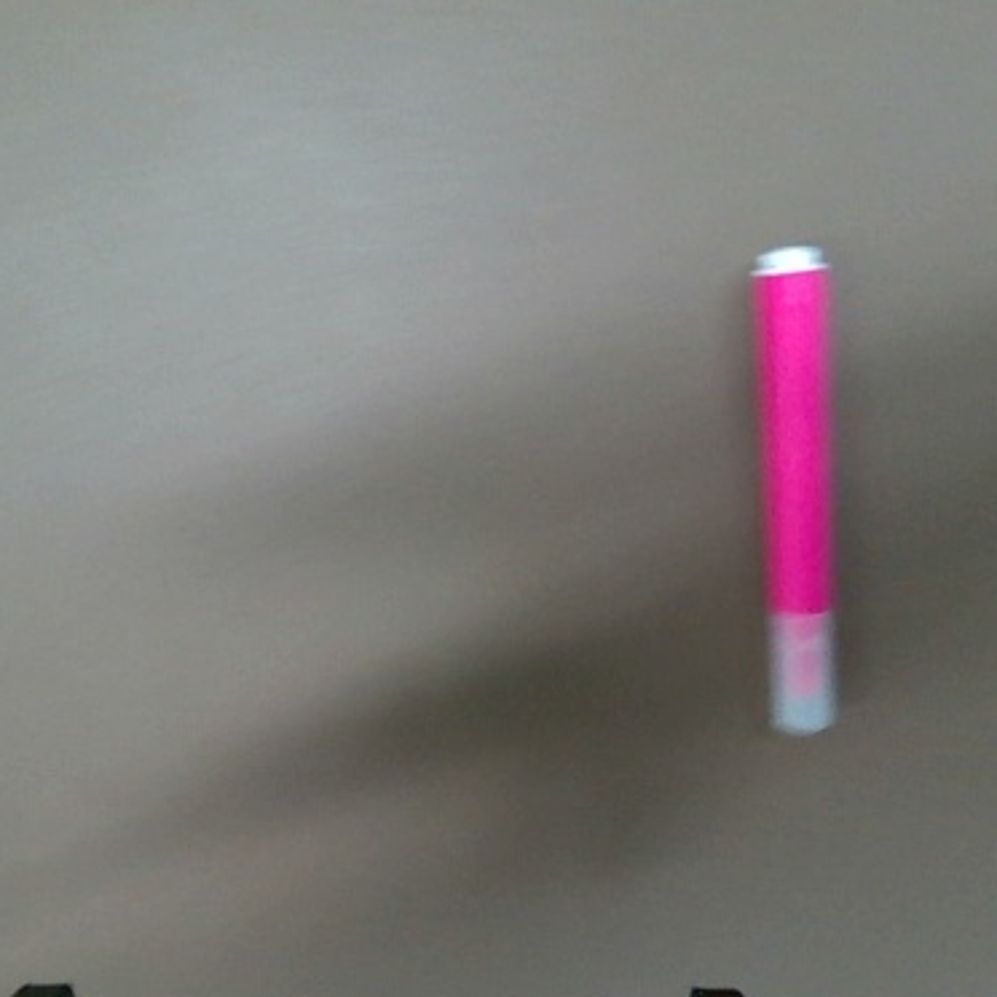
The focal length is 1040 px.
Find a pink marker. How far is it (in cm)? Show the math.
Position in the image: (791, 280)
Edge pixels: (788, 247), (799, 732)
Size in pixels = √((799 − 788)² + (732 − 247)²) = 485 px
Real size ≈ 13.2 cm
Distance from the camera = focal length × real size ÷ size in pixels = 1040 × 13.2 ÷ 485 = 28.3 cm
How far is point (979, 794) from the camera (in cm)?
30.6
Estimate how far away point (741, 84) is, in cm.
24.8
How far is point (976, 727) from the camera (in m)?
0.300
